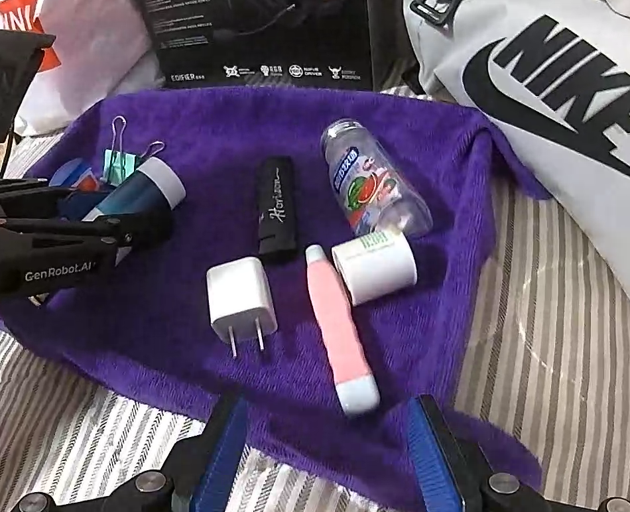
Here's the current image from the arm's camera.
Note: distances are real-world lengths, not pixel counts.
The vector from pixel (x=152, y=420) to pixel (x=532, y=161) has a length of 238 mm.
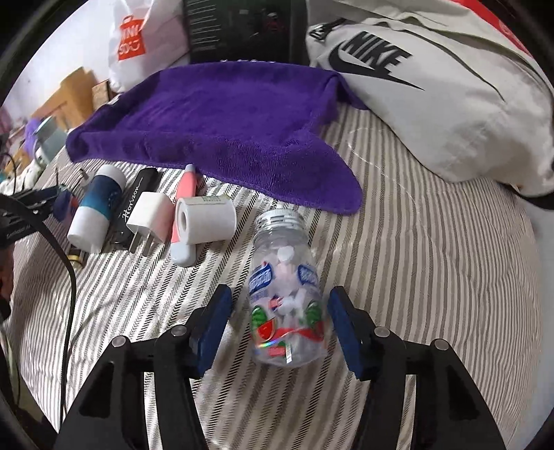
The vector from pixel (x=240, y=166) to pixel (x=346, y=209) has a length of 82 mm.
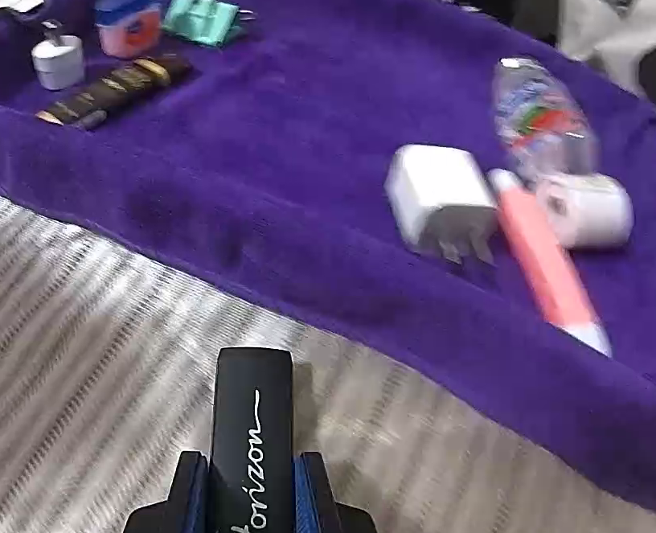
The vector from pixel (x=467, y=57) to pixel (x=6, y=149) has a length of 235 mm.
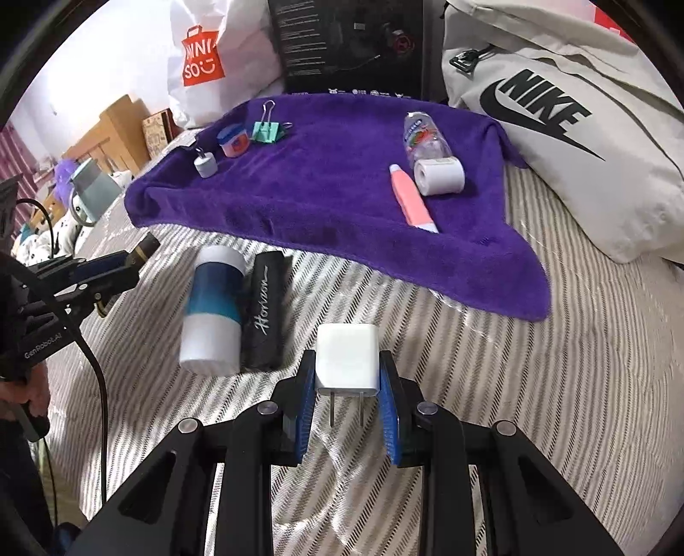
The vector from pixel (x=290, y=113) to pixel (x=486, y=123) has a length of 236 mm.
